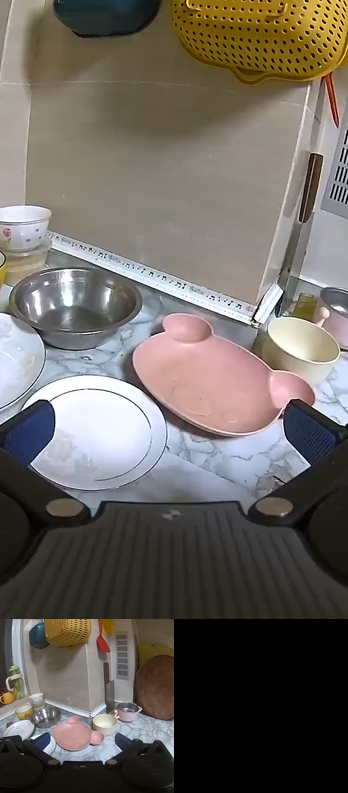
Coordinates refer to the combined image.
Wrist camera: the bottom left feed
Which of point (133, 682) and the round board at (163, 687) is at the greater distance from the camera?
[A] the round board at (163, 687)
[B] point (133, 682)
[B]
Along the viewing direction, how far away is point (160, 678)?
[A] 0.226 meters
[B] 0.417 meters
[B]
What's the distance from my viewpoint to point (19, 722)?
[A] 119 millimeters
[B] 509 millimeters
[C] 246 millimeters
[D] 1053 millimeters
[B]
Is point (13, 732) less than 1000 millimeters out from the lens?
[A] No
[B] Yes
[B]
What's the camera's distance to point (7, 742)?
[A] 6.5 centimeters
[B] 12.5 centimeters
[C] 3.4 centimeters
[A]
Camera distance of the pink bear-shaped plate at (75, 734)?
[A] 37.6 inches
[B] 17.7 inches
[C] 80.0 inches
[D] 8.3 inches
[B]
